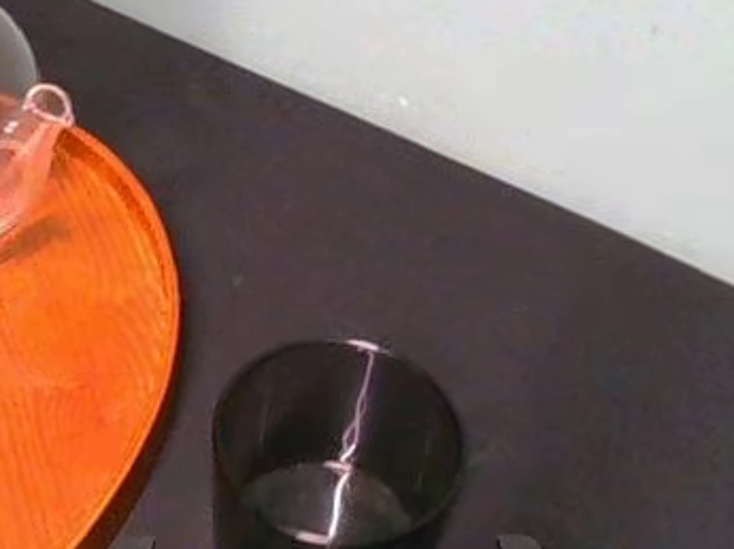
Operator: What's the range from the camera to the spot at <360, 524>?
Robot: 256 millimeters
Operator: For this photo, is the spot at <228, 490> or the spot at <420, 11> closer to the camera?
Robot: the spot at <228, 490>
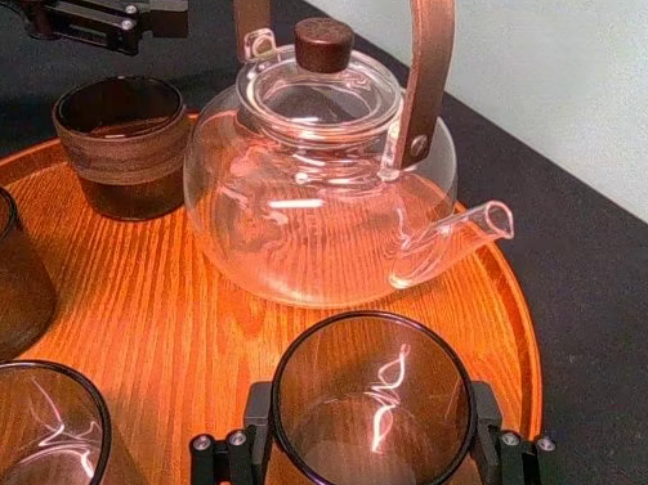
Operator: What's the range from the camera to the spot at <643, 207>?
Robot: 333 millimeters
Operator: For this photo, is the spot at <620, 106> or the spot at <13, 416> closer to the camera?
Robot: the spot at <13, 416>
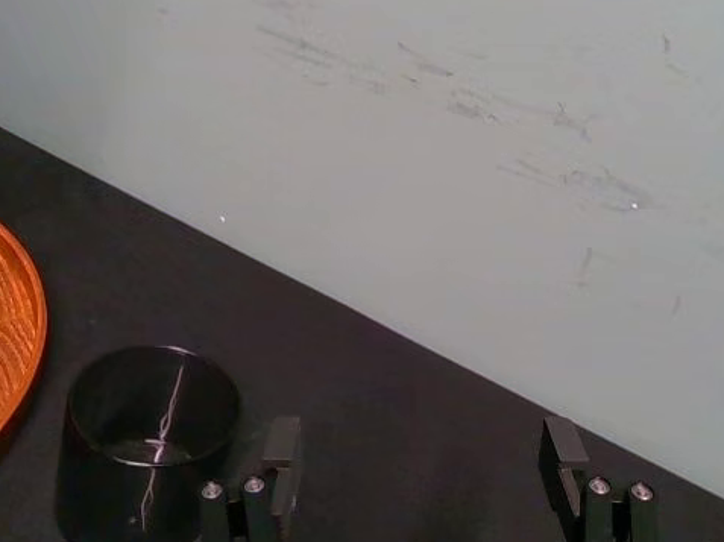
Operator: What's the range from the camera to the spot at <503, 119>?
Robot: 365 millimeters
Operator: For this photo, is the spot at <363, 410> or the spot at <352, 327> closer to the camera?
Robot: the spot at <363, 410>
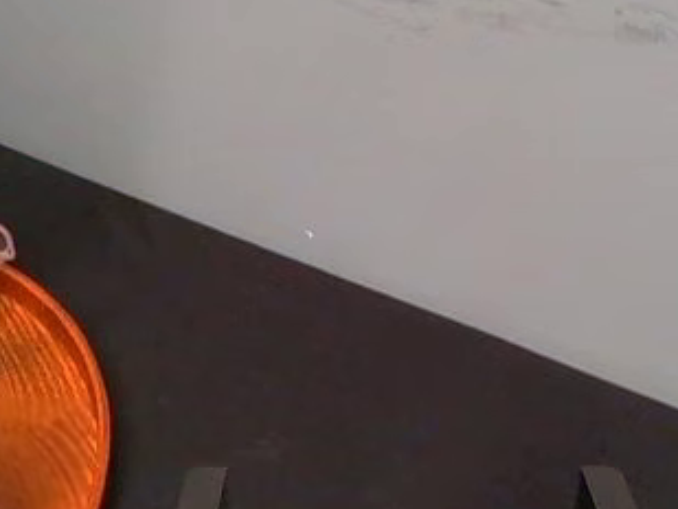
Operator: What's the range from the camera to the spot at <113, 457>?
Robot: 339 millimeters
